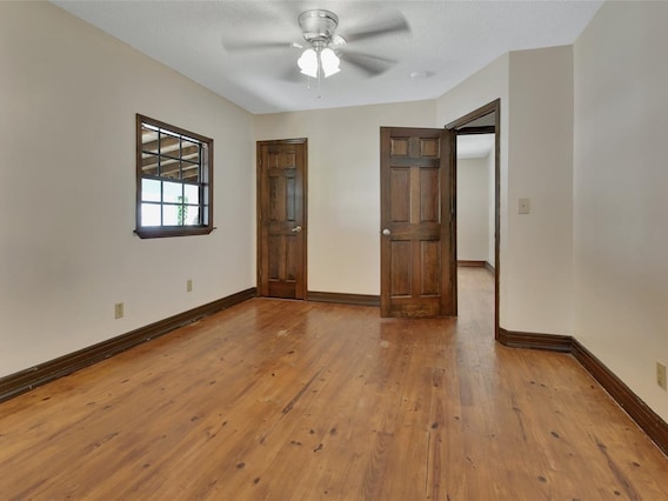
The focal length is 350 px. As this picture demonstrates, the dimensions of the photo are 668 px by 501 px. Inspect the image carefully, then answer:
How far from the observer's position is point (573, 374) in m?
2.37

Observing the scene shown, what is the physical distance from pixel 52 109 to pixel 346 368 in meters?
2.62

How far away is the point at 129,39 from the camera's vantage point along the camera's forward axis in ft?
9.32

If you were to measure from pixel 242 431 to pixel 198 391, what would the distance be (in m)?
0.59

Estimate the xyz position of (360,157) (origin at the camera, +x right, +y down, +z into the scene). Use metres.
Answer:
(0.33, -1.16, 4.38)

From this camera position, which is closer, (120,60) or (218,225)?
(120,60)

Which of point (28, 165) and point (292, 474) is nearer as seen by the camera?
point (292, 474)

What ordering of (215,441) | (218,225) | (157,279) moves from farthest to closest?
1. (218,225)
2. (157,279)
3. (215,441)

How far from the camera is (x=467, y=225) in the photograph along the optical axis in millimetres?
8136

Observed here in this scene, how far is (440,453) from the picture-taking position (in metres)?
1.58

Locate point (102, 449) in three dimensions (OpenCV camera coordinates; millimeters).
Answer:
(-1057, 915, 1667)

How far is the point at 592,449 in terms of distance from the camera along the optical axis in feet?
5.18

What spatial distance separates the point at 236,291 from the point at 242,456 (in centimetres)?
308

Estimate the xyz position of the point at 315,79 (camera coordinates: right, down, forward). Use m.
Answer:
(-0.18, -1.71, 3.54)

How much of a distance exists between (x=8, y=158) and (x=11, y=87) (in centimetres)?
42

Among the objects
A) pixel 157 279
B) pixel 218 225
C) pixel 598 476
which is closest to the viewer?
pixel 598 476

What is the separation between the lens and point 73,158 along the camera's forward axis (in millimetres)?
2538

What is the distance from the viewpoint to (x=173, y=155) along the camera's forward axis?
3.57 m

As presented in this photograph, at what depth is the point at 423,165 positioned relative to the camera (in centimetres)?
383

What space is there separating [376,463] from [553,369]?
166 centimetres

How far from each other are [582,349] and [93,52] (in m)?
4.20

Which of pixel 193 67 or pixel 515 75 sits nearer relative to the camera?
pixel 515 75

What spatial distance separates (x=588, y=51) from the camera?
241 cm
